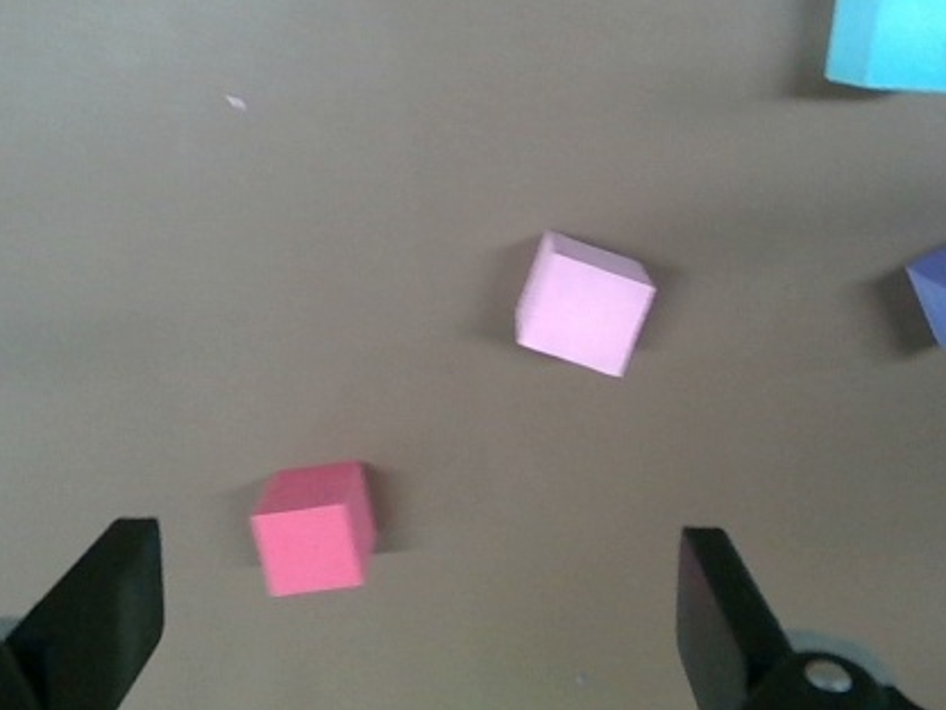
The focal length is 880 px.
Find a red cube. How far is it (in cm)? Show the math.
Position in the image: (314, 527)
Edges: (307, 468), (324, 590)
Size in pixels = √((324 - 307)² + (590 - 468)²) = 123 px
True size ≈ 7.9 cm
Depth = focal length · true size / size in pixels = 880 · 7.9 / 123 = 56.5 cm
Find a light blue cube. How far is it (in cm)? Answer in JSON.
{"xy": [906, 30], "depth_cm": 47.1}
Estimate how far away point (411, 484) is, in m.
0.611
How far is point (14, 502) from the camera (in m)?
0.619
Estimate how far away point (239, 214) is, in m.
0.566
